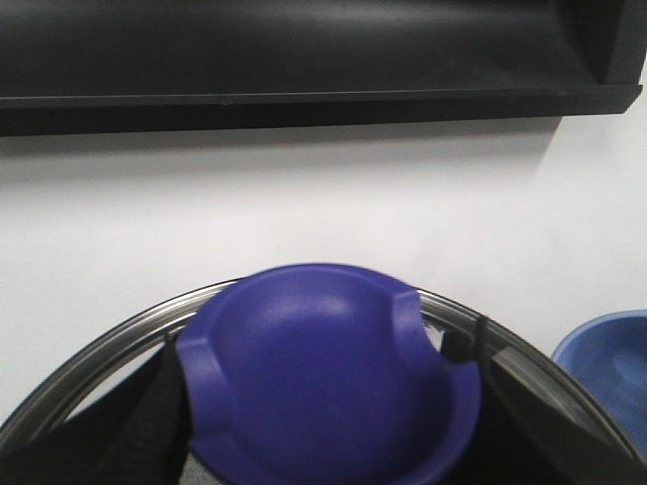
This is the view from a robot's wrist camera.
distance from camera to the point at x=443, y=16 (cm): 38.8
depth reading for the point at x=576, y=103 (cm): 39.2
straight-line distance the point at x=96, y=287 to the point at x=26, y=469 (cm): 36.3
